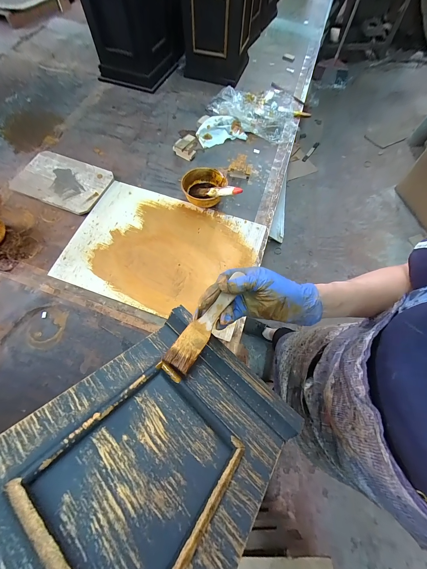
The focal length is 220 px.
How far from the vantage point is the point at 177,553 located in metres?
0.155

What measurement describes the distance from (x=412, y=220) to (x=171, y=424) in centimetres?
175.8

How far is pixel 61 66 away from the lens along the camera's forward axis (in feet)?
2.707

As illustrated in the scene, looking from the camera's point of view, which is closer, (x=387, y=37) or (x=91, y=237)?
(x=91, y=237)

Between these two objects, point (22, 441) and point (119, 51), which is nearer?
point (22, 441)

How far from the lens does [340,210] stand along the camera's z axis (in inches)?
57.16

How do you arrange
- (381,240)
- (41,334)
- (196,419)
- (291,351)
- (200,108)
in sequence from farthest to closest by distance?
1. (381,240)
2. (200,108)
3. (291,351)
4. (41,334)
5. (196,419)

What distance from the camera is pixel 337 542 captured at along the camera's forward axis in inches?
33.65

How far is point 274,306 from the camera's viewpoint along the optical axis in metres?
0.276

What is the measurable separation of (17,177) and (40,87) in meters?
0.441

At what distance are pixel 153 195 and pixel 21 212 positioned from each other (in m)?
0.334

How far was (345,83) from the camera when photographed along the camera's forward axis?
1.560 meters

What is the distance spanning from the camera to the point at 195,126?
27.77 inches

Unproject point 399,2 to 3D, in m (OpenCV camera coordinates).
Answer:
(1.103, -1.668, 1.298)

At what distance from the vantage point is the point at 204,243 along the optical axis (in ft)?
1.798

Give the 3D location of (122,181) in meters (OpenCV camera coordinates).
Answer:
(-0.256, -0.292, 0.620)

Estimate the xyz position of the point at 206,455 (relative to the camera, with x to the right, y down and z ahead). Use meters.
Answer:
(-0.006, 0.158, 0.203)

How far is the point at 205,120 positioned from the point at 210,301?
26.74 inches

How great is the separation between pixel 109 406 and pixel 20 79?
1190 mm

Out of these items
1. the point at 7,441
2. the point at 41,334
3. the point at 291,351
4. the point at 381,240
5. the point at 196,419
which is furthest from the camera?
the point at 381,240

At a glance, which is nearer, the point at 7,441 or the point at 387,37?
the point at 7,441

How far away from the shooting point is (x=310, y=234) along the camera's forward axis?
1.428 meters

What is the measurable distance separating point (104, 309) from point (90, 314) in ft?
0.099
